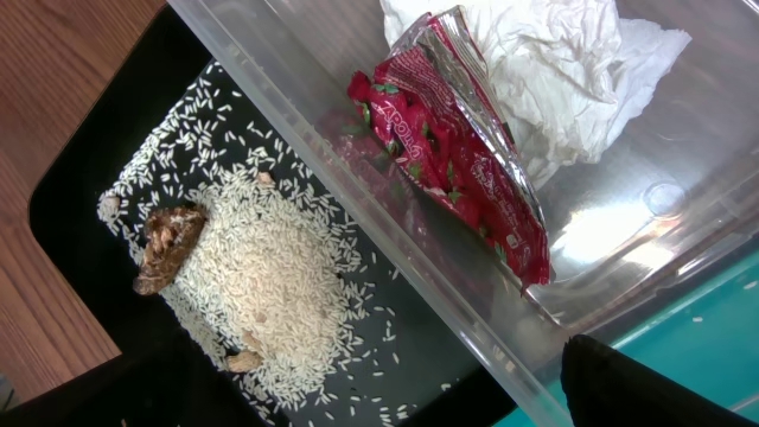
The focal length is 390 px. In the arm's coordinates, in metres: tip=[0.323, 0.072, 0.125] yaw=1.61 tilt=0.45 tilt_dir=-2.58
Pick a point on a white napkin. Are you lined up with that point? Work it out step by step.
White napkin: pixel (581, 61)
Where the gripper would land: (431, 258)
Error right in the image ≈ 0.067 m
Error up in the image ≈ 0.095 m
Image right, in the arm's axes = (cos(yaw), sin(yaw)) = (cos(1.61), sin(1.61)) = (-0.039, 0.999)
Image up, in the arm's axes = (-sin(yaw), cos(yaw)) = (-0.999, -0.039)
Move = error right × image right + error up × image up = 0.067 × (-0.039, 0.999) + 0.095 × (-0.999, -0.039) = (-0.098, 0.063) m
New position = tip + move = (0.323, 0.072) + (-0.098, 0.063) = (0.225, 0.135) m
Length of the move = √((-0.098)² + 0.063²) = 0.117 m
Lined up (within 0.02 m)? 0.117 ≥ 0.02, so no
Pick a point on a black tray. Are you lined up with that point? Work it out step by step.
Black tray: pixel (167, 61)
Where the gripper would land: (431, 258)
Error right in the image ≈ -0.156 m
Error up in the image ≈ 0.114 m
Image right, in the arm's axes = (cos(yaw), sin(yaw)) = (cos(1.61), sin(1.61)) = (-0.039, 0.999)
Image up, in the arm's axes = (-sin(yaw), cos(yaw)) = (-0.999, -0.039)
Move = error right × image right + error up × image up = -0.156 × (-0.039, 0.999) + 0.114 × (-0.999, -0.039) = (-0.108, -0.160) m
New position = tip + move = (0.323, 0.072) + (-0.108, -0.160) = (0.215, -0.088) m
Length of the move = √((-0.108)² + (-0.160)²) = 0.193 m
Lined up (within 0.02 m)? 0.193 ≥ 0.02, so no
